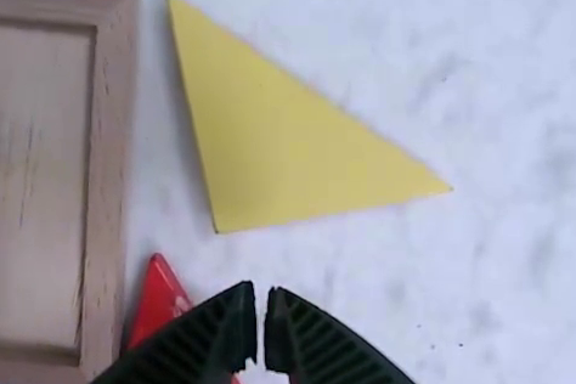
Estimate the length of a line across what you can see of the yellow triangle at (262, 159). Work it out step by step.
True size ≈ 4.9 cm
Opposite edges: (215, 230), (311, 88)
Size in the image = √((311 − 215)² + (230 − 88)²) = 171 px
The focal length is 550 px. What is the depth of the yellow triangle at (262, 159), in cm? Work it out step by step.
Depth = focal length × true size / size in the image = 550 × 4.9 / 171 = 15.8 cm
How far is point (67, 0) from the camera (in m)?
0.15
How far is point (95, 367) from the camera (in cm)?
16.7
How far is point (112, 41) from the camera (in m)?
0.15
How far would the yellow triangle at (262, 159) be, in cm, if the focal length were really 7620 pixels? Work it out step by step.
Depth = focal length × true size / size in the image = 7620 × 4.9 / 171 = 218.4 cm
